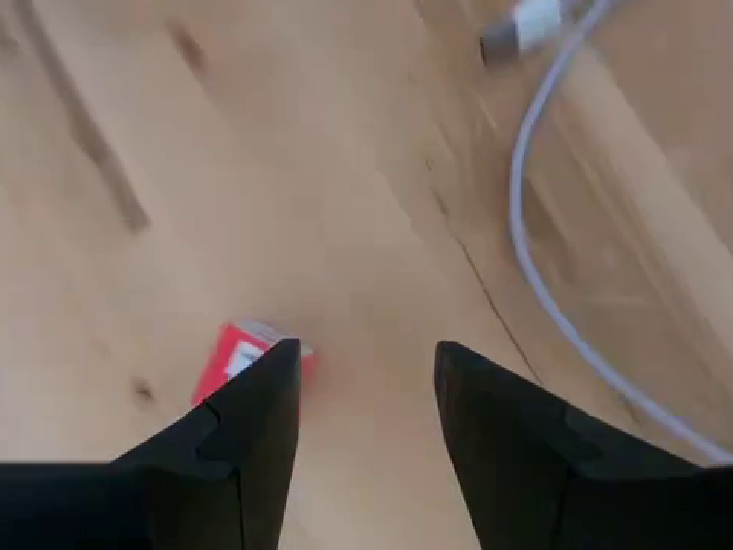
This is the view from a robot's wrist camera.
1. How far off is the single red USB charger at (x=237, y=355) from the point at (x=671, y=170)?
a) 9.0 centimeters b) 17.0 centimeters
b)
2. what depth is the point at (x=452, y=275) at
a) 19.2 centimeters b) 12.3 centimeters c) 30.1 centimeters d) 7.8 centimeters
a)
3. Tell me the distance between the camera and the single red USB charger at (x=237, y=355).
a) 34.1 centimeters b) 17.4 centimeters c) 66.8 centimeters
b)
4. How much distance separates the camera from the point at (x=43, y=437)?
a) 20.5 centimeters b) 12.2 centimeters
a)
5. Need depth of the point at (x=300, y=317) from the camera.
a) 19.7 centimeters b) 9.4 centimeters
a)
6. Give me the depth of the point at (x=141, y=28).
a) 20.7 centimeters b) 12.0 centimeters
a)
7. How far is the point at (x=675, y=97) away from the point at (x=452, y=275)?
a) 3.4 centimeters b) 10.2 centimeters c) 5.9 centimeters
b)
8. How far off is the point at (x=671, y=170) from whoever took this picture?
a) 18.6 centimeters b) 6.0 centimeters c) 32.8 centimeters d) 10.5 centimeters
a)
